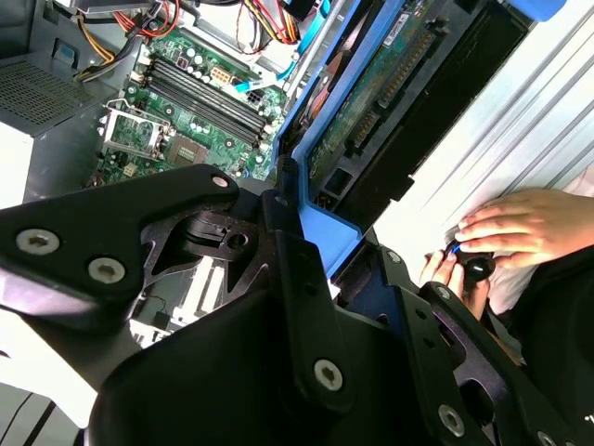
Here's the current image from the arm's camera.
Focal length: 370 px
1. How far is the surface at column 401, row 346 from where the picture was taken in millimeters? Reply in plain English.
Its depth is about 87 millimeters.
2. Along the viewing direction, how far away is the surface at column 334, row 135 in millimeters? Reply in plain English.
Approximately 140 millimeters.
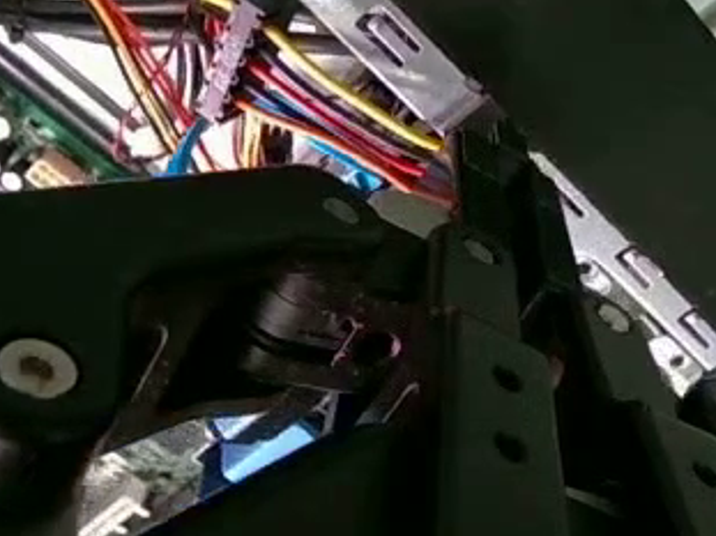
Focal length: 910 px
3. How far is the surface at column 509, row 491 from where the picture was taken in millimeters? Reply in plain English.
Its depth is about 78 millimeters.
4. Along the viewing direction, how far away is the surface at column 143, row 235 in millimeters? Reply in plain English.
Approximately 93 millimeters.
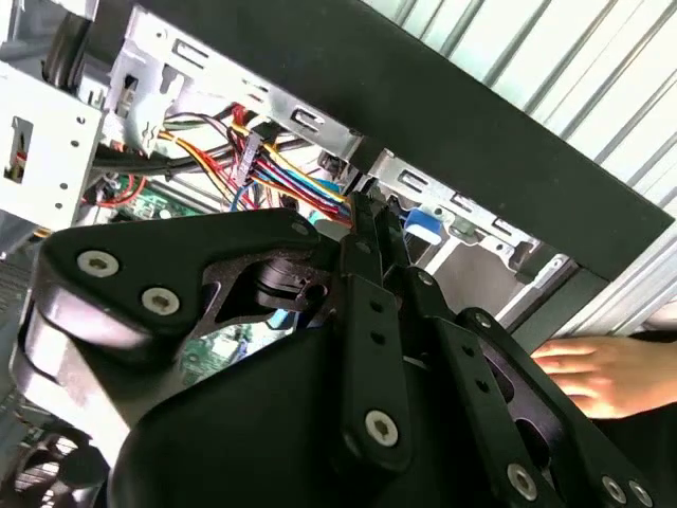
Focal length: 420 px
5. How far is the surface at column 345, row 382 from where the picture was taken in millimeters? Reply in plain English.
Its depth is about 70 millimeters.
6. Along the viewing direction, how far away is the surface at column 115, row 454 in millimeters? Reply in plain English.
Approximately 66 millimeters.
